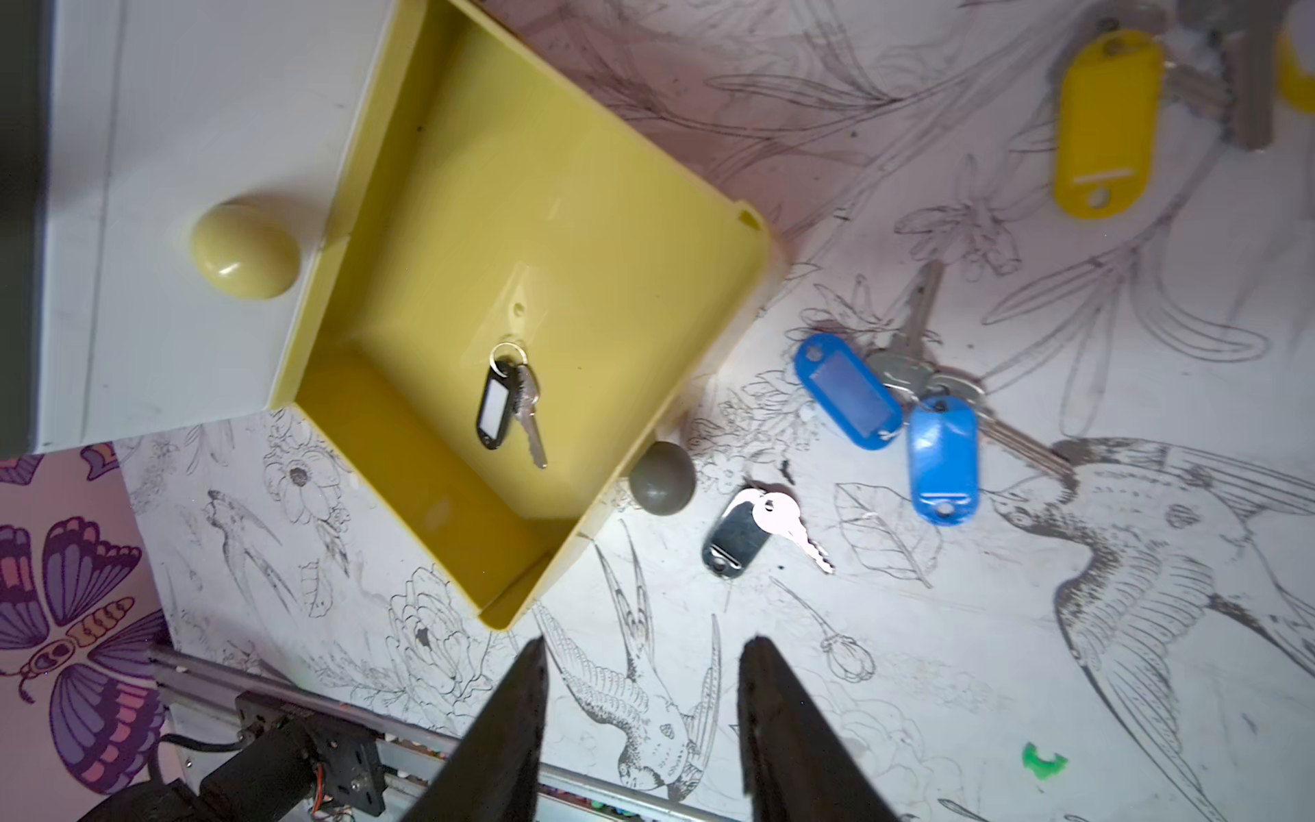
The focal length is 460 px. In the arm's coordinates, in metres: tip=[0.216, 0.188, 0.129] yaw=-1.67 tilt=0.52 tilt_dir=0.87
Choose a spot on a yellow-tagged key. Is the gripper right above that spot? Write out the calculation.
Yellow-tagged key: at (1116, 72)
Spot straight below the gripper: (768, 477)
Error right in the picture ≈ 0.095 m
Error up in the picture ≈ 0.133 m
Picture right, in the arm's axes = (cos(yaw), sin(yaw)) = (cos(-1.67), sin(-1.67)) = (-0.099, -0.995)
Picture up, in the arm's axes = (-sin(yaw), cos(yaw)) = (0.995, -0.099)
Move = error right × picture right + error up × picture up = 0.095 × (-0.099, -0.995) + 0.133 × (0.995, -0.099) = (0.123, -0.108) m
Goal = tip + move = (0.216, 0.188) + (0.123, -0.108) = (0.339, 0.080) m
Length of the move = √(0.123² + (-0.108)²) = 0.164 m
Lined up (within 0.02 m)? 0.164 ≥ 0.02, so no
